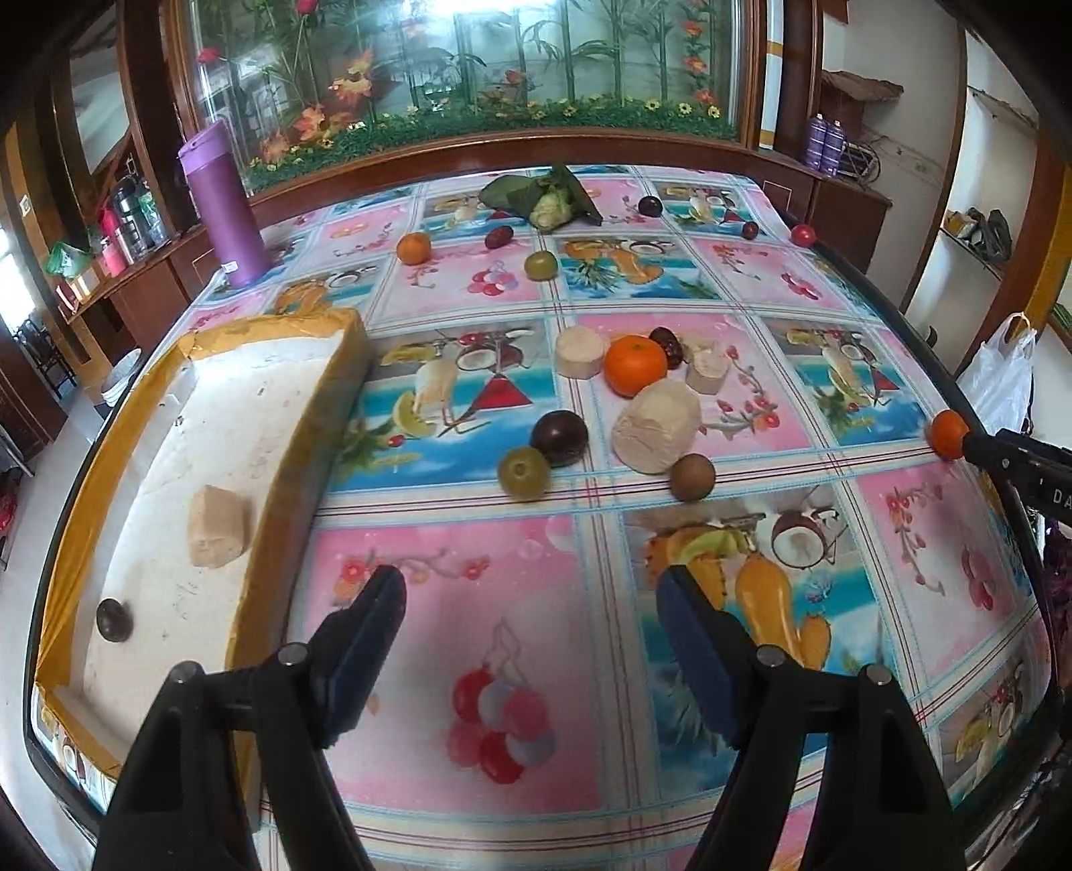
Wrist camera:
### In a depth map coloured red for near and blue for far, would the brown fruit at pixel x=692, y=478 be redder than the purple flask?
yes

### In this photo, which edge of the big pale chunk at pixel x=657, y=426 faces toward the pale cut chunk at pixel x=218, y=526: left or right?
left

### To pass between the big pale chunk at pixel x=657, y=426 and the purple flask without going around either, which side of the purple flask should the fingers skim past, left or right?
right

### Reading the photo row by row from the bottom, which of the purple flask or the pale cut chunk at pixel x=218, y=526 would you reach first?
the pale cut chunk

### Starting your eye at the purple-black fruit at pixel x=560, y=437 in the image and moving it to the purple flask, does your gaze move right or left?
left

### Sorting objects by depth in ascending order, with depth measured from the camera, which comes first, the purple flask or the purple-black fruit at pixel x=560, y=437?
the purple-black fruit

